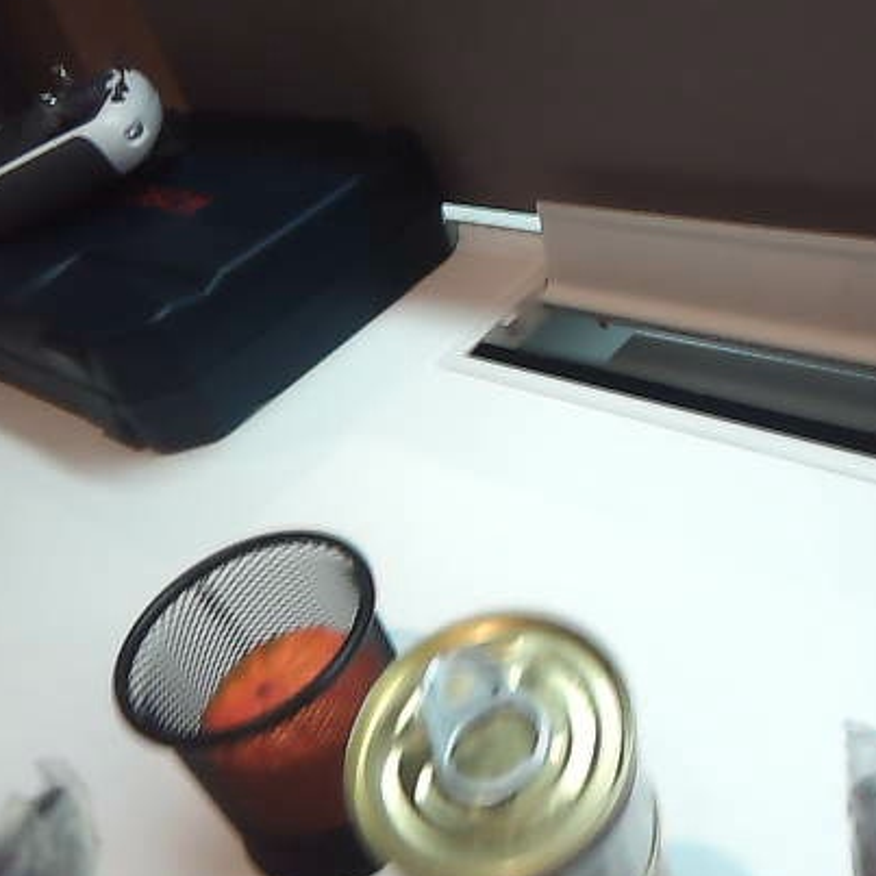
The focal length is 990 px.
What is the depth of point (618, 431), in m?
0.53
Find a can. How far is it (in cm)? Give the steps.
Location: (496, 785)
Endpoints: (346, 777), (642, 777)
Apparent size = 642 - 346 = 296 px
Actual size ≈ 5.4 cm
Depth = focal length · actual size / apparent size = 990 · 5.4 / 296 = 18.1 cm
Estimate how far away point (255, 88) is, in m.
0.79
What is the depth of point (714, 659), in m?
0.40
